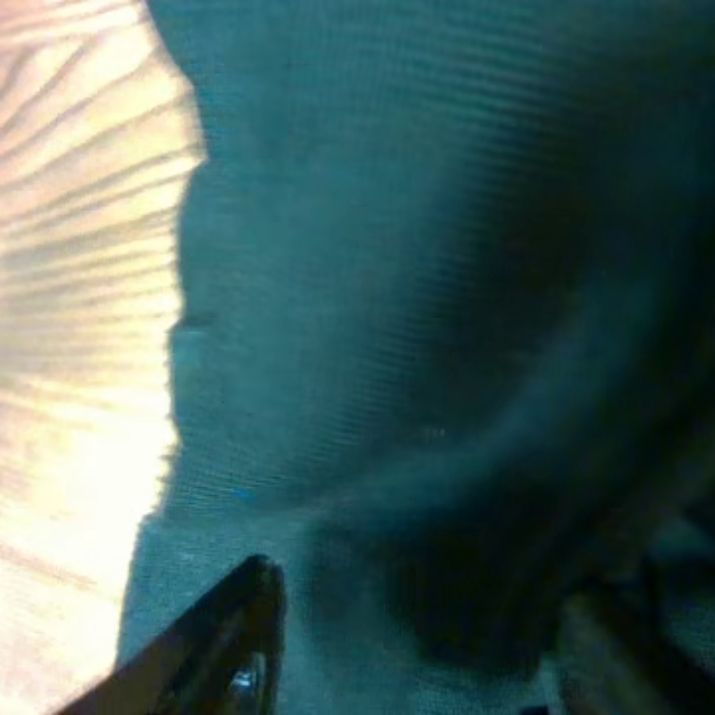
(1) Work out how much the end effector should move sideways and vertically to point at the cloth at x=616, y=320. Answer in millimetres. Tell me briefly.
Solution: Go 40 millimetres to the right and 25 millimetres up.
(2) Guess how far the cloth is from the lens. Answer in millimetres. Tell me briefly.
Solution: I'd say 125 millimetres.
